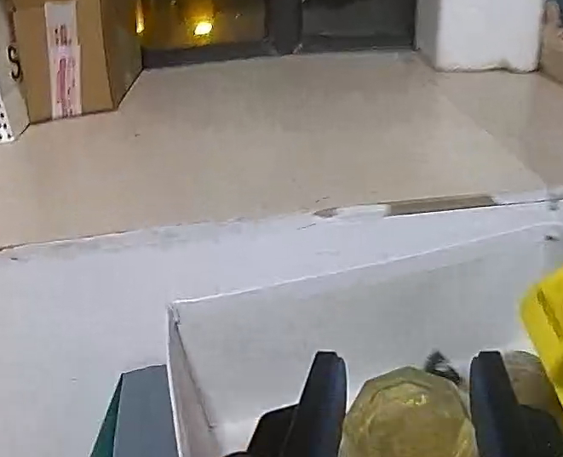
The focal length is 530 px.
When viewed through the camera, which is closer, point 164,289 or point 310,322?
point 310,322

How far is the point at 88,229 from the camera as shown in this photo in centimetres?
38.6

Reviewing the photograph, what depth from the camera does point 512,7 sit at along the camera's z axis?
0.650 meters

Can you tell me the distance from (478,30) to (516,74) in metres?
0.092

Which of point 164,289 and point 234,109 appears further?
point 234,109

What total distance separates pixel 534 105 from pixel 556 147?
0.453 feet

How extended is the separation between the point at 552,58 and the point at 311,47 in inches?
15.50

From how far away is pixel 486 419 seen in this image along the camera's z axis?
0.308ft

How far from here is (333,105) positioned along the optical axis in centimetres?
59.1

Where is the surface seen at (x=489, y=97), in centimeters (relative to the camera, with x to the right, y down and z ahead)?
(25.2, -16.5, 59.8)

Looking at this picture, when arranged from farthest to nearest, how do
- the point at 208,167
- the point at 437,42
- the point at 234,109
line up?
1. the point at 437,42
2. the point at 234,109
3. the point at 208,167

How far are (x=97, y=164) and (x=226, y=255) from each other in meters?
0.199

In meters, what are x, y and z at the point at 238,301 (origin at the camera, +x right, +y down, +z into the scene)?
(-0.027, 0.045, 0.322)

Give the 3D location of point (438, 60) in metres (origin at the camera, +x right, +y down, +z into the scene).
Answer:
(0.218, -0.244, 0.703)

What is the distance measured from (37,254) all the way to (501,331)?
0.369 metres

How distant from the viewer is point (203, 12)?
82.5 centimetres

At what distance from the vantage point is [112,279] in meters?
0.391

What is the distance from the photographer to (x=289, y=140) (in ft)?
1.658

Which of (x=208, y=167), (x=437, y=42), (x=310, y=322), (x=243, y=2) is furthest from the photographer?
(x=243, y=2)

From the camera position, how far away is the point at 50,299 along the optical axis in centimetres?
39.6

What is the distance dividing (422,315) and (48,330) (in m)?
0.306

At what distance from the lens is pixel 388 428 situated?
13.4 cm
